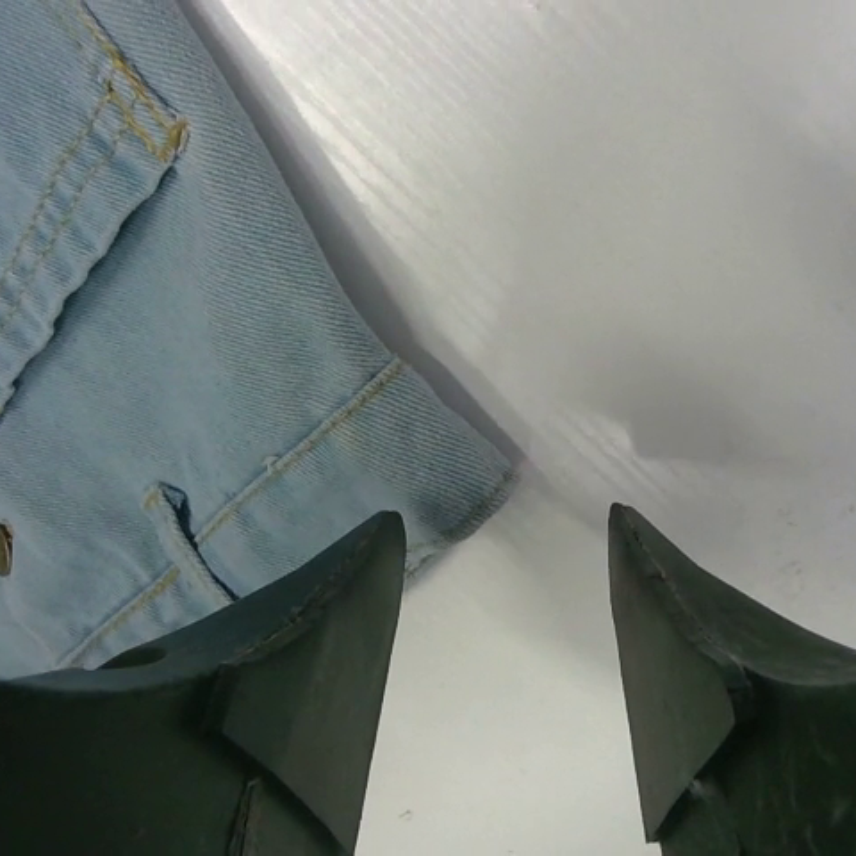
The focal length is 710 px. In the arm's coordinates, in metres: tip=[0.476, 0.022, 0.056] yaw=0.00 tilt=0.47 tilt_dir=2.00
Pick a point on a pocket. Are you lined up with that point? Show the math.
Pocket: pixel (68, 141)
Spot straight below the gripper: (529, 467)
Error right in the picture ≈ -0.092 m
Error up in the picture ≈ 0.076 m
Picture right, in the arm's axes = (cos(yaw), sin(yaw)) = (cos(0.00), sin(0.00)) = (1.000, 0.000)
Picture up, in the arm's axes = (-sin(yaw), cos(yaw)) = (0.000, 1.000)
Move = error right × picture right + error up × picture up = -0.092 × (1.000, 0.000) + 0.076 × (0.000, 1.000) = (-0.092, 0.076) m
New position = tip + move = (0.476, 0.022) + (-0.092, 0.076) = (0.384, 0.098) m
Distance to move = √((-0.092)² + 0.076²) = 0.119 m
Lined up (within 0.02 m)? 0.119 ≥ 0.02, so no
